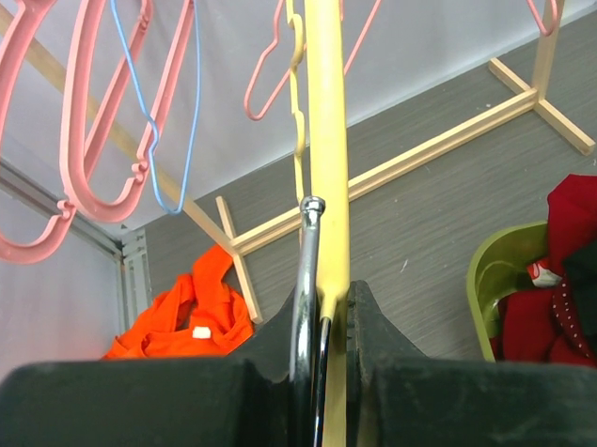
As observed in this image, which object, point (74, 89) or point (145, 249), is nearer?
point (74, 89)

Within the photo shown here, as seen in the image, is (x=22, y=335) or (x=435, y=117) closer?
(x=22, y=335)

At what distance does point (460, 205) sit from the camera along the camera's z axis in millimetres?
642

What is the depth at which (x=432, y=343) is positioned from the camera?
54.7 cm

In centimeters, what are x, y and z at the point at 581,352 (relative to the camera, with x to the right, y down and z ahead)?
(27.5, 12.6, 36.8)

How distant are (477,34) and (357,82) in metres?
0.255

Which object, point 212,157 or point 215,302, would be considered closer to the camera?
point 215,302

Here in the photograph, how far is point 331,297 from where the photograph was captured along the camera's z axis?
0.403ft

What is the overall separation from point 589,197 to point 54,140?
76.1cm

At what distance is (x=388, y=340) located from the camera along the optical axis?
0.290 feet

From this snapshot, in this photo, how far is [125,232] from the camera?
0.880 m

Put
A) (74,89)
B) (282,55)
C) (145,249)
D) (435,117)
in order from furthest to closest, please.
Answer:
(145,249) → (435,117) → (282,55) → (74,89)

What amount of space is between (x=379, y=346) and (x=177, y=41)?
0.466 m

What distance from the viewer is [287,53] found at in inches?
27.07

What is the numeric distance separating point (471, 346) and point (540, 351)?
0.380 feet

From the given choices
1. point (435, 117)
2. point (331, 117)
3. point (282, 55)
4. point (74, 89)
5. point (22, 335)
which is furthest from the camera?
point (435, 117)

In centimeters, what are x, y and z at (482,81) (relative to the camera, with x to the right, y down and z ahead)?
(36.0, -27.9, 76.2)

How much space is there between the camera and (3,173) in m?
0.683

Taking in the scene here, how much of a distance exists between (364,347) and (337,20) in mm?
98

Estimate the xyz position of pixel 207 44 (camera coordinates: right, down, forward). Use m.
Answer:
(-0.139, -0.277, 0.642)

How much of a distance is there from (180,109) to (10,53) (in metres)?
0.372

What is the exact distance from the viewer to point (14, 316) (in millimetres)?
599

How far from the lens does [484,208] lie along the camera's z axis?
0.624 m
